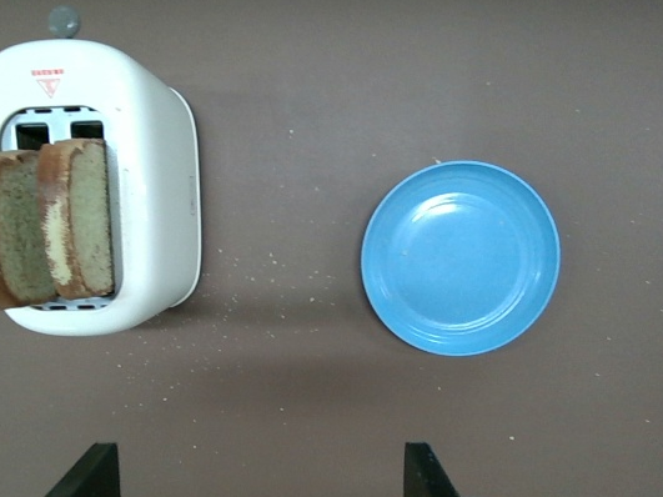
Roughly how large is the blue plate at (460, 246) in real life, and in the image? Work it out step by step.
True size ≈ 19.8 cm
Opposite edges: (390, 329), (531, 187)
Size in pixels = √((531 − 390)² + (329 − 187)²) = 200 px
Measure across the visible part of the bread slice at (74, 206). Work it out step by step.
True size ≈ 9.8 cm
Opposite edges: (70, 140), (80, 297)
Size in pixels = √((80 − 70)² + (297 − 140)²) = 157 px
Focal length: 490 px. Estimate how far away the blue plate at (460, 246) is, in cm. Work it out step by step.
Distance from the camera = focal length × true size ÷ size in pixels = 490 × 19.8 ÷ 200 = 48.5 cm
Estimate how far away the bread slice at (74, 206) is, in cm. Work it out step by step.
Distance from the camera = focal length × true size ÷ size in pixels = 490 × 9.8 ÷ 157 = 30.6 cm
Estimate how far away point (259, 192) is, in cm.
50.9
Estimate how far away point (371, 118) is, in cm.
49.6
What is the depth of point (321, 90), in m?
0.494
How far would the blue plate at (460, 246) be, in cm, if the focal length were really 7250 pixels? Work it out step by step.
Distance from the camera = focal length × true size ÷ size in pixels = 7250 × 19.8 ÷ 200 = 717.8 cm
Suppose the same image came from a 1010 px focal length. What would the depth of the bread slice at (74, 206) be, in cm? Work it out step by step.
Distance from the camera = focal length × true size ÷ size in pixels = 1010 × 9.8 ÷ 157 = 63.0 cm
